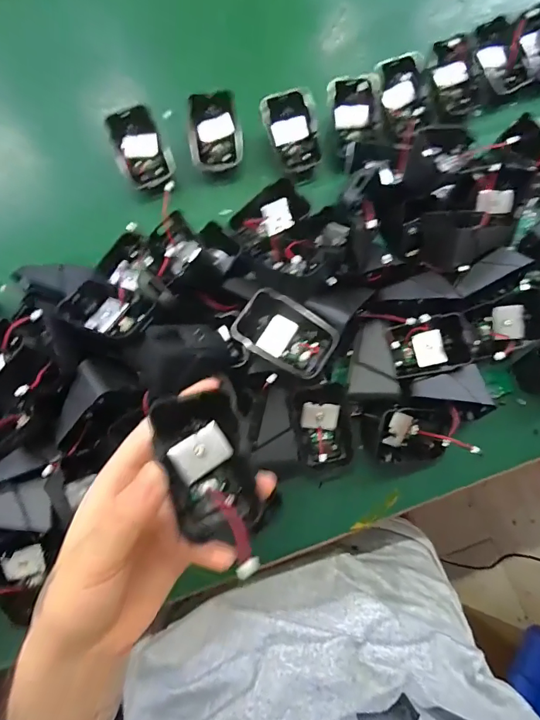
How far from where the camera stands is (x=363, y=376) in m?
0.326

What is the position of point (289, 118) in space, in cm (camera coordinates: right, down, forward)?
(1.8, -22.8, 39.9)

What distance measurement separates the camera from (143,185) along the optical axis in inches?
15.57

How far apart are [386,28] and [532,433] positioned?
23.89 inches

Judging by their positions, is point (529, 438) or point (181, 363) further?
point (529, 438)

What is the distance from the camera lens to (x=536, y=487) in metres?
1.033

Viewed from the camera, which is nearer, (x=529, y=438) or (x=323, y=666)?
(x=323, y=666)

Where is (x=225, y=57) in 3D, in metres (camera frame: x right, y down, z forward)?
(-0.066, -0.444, 0.619)

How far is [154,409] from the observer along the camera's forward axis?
0.202 m

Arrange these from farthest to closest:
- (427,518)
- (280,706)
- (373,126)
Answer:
(427,518) > (373,126) > (280,706)

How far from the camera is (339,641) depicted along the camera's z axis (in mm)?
327

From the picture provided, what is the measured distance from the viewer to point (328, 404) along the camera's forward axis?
34.3 cm

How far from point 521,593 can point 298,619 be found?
95.0cm

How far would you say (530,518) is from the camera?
1015 millimetres

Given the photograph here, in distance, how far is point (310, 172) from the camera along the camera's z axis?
41.9 centimetres

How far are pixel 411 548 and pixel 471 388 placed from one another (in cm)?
20.4

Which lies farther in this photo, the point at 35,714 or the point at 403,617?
the point at 403,617

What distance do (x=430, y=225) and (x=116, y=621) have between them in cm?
35.2

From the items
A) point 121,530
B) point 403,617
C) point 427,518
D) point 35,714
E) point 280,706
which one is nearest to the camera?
point 121,530

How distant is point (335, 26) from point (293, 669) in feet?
2.571

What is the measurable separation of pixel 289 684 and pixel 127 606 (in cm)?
15.6

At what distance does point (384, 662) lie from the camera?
12.04 inches

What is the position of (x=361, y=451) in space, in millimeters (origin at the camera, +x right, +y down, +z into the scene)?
(76, 76, 353)
